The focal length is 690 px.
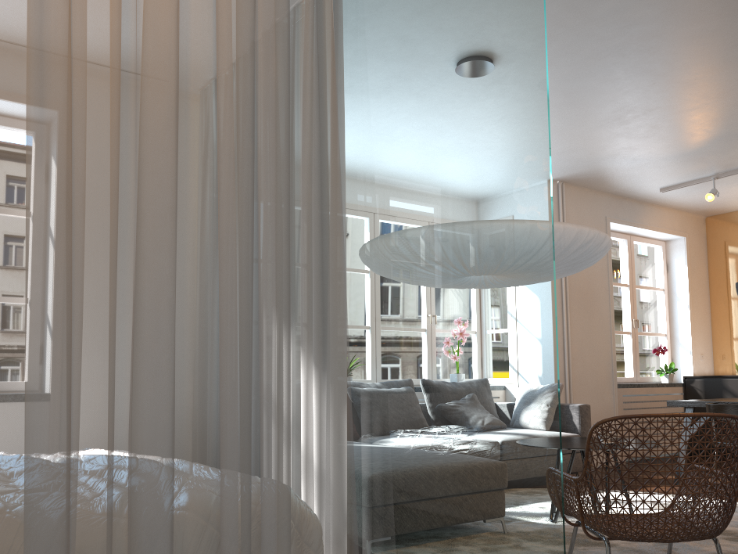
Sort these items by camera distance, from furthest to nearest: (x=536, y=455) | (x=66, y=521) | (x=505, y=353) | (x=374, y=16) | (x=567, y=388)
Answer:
(x=567, y=388), (x=374, y=16), (x=505, y=353), (x=536, y=455), (x=66, y=521)

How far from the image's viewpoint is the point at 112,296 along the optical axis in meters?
1.40

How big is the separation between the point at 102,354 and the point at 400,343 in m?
1.64

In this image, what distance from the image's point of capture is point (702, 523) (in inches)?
107

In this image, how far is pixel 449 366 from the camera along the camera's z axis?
2.60 metres

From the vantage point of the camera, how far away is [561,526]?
2121mm

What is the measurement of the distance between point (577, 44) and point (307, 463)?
335 centimetres

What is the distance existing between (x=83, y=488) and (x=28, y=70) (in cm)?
83

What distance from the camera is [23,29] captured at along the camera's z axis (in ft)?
4.58

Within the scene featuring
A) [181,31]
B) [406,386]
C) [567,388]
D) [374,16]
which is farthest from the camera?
[567,388]

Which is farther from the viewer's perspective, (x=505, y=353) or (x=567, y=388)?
(x=567, y=388)

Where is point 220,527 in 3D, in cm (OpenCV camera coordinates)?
(-34, 56, 152)

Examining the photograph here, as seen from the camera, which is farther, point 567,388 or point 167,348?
point 567,388

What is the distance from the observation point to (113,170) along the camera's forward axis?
56.6 inches

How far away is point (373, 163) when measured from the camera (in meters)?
3.12

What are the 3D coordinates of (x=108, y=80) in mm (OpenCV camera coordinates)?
(-541, -405, 1457)

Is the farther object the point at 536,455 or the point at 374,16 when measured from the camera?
the point at 374,16

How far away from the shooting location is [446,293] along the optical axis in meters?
2.65

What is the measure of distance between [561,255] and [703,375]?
5333 mm

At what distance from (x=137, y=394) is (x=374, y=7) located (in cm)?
238

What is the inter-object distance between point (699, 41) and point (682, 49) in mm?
107

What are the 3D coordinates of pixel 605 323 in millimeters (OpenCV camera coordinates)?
(2404, 475, 7039)

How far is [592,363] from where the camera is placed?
684 cm
